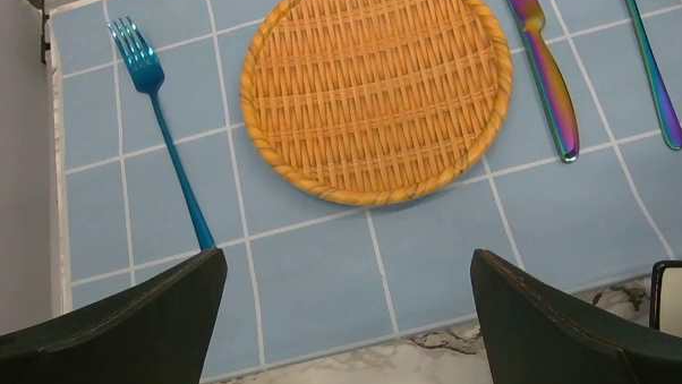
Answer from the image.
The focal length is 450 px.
Query: If a plate must go to the right of both the spoon seen at x=675, y=141 and the fork seen at x=142, y=61 in the image, which one must it go beside, the spoon seen at x=675, y=141 or the fork seen at x=142, y=61?
Result: The spoon
Query: Should a hand pushing the spoon seen at x=675, y=141 toward the gripper rest on its left side, camera's view?
Result: No
Query: Which way should the camera pan to push the fork seen at x=142, y=61 out of the frame as quickly as possible: left or right?
Result: Right
